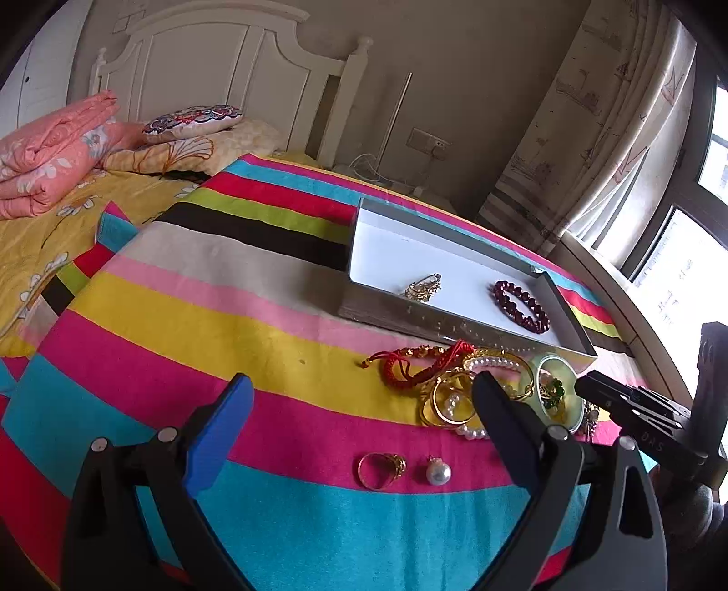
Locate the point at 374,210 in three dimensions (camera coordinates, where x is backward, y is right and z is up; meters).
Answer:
(-0.317, 0.013, 0.103)

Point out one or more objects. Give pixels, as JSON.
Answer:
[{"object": "window", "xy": [692, 254]}, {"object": "curtain", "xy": [604, 119]}]

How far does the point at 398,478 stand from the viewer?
126 millimetres

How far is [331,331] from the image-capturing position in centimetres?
19.0

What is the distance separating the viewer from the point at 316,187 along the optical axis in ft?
1.232

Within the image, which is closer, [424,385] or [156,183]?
[424,385]

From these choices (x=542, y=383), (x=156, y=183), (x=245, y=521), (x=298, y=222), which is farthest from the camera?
(x=156, y=183)

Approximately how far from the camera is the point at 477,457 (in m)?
0.146

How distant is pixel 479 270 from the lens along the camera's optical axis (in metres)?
0.333

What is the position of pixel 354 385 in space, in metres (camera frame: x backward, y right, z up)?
(-0.163, -0.005, -0.052)

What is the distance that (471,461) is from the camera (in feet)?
0.468

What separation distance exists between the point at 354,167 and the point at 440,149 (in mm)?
367

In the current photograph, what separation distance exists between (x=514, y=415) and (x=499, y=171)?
4.153 feet

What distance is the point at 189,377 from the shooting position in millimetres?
129

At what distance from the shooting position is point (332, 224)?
0.992 feet

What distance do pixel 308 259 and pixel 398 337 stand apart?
0.340 feet

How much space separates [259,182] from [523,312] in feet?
1.232

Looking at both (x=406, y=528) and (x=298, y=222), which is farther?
(x=298, y=222)
